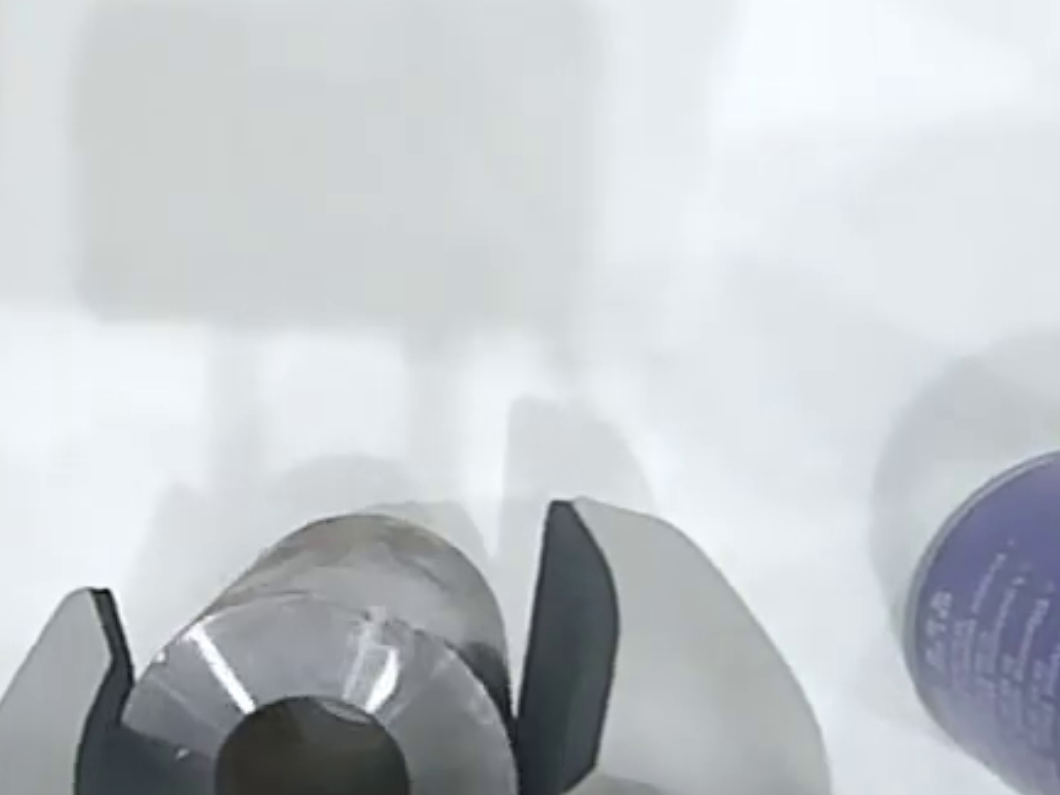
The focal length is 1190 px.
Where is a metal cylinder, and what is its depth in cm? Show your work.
Pixel: (312, 788)
Edges: (122, 765), (506, 729)
Apparent size = sqrt((506 - 122)^2 + (765 - 729)^2) = 386 px
Actual size ≈ 3.1 cm
Depth = focal length * actual size / apparent size = 1190 * 3.1 / 386 = 9.6 cm
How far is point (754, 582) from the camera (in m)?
0.159
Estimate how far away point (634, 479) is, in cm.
15.9
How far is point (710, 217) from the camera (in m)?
0.153
